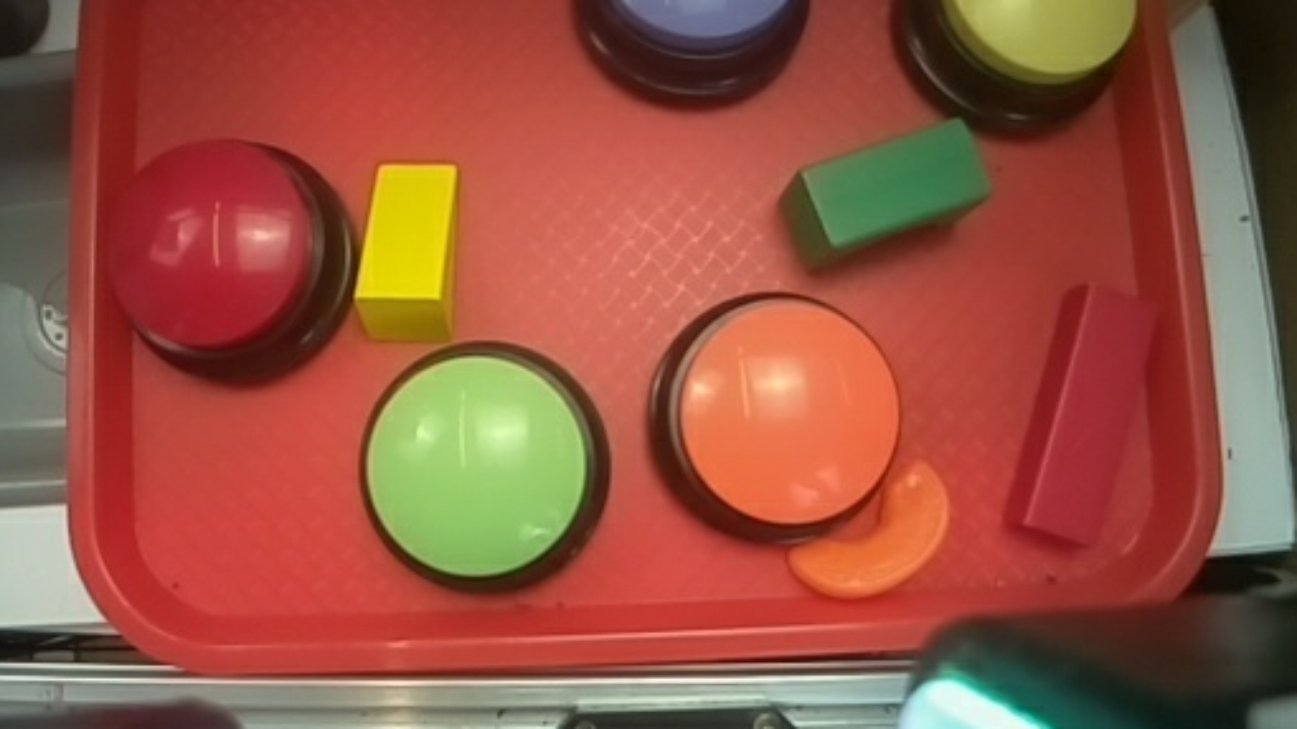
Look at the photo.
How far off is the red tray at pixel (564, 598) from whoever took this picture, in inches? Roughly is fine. ~12 in
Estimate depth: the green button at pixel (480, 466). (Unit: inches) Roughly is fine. ~10 in
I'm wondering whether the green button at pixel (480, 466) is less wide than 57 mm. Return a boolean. false
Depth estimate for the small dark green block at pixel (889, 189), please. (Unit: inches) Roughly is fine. ~11 in
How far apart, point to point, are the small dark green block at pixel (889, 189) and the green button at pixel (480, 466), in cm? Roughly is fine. ~16 cm
